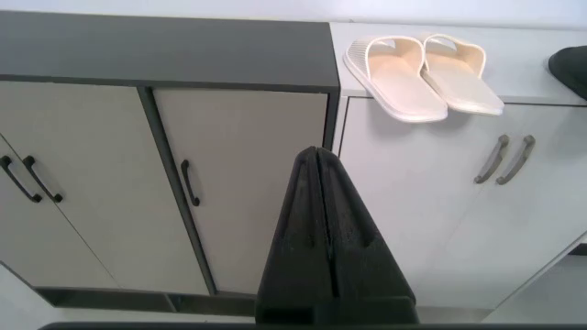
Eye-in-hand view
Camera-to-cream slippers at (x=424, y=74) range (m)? 0.344
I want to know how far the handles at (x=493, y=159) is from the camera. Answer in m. 0.401
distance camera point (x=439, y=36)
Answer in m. 0.379
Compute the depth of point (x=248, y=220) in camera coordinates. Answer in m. 0.525
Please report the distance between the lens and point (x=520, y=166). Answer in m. 0.398
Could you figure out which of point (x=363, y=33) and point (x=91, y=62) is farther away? point (x=363, y=33)
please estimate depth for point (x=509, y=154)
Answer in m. 0.393
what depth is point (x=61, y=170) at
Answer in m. 0.442
